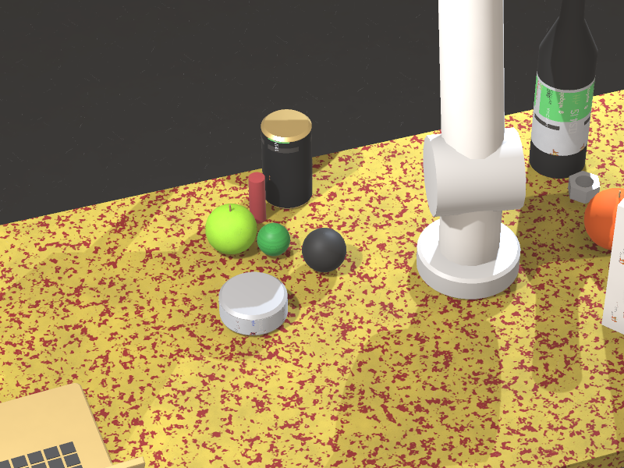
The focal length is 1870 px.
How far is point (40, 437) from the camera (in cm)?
216.6
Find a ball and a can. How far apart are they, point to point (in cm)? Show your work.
Ball: at (324, 249), depth ≈ 234.6 cm
Can: at (253, 303), depth ≈ 229.4 cm
Gap in the image plane ≈ 10.9 cm
Depth gap = 234.6 - 229.4 = 5.2 cm
Total distance = √(gap in the image plane² + depth gap²) = √(10.9² + 5.2²) = 12.1 cm
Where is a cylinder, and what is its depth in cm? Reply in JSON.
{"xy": [257, 196], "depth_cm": 242.5}
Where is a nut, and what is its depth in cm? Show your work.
Pixel: (583, 186)
Edge pixels: (568, 187), (599, 187)
Size in pixels = 599 - 568 = 31 px
Actual size ≈ 4.1 cm
Depth = focal length × actual size / size in pixels = 1870 × 4.1 / 31 = 247.3 cm
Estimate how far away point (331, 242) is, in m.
2.35
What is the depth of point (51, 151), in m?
4.03
